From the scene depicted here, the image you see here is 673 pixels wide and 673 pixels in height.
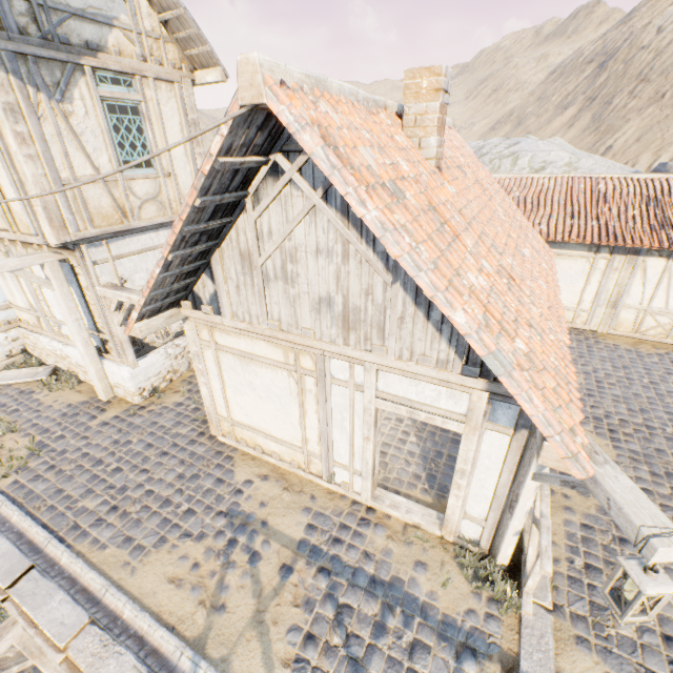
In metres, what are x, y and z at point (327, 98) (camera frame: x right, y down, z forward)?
(-0.09, -2.38, 3.37)

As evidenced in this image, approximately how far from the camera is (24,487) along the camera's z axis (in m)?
6.32

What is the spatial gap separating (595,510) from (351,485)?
414cm

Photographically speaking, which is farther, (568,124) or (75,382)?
(568,124)

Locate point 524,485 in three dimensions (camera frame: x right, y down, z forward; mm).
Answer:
(2262, 1793, 4055)

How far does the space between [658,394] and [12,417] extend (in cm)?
1572

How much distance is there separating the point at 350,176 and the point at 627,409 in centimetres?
898

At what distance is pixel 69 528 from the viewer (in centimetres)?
560

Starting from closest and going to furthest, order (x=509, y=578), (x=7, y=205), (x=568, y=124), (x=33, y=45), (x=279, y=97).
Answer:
(x=279, y=97) → (x=509, y=578) → (x=33, y=45) → (x=7, y=205) → (x=568, y=124)

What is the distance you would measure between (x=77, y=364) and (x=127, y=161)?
546cm

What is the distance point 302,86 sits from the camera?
120 inches

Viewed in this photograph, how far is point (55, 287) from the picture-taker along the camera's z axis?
23.2 ft

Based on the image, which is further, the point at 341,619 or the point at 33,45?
the point at 33,45

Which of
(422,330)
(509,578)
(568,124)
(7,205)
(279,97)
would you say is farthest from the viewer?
(568,124)

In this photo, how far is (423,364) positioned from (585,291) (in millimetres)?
10017

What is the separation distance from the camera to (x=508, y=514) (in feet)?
14.6

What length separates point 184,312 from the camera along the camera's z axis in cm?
572

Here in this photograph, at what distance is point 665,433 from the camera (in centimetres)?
719

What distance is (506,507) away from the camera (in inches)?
177

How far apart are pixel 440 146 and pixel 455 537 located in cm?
590

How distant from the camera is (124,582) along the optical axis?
192 inches

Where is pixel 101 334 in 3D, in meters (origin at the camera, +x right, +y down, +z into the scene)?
(-5.60, -0.04, 8.02)

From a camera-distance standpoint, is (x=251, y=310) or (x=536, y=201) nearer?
(x=251, y=310)
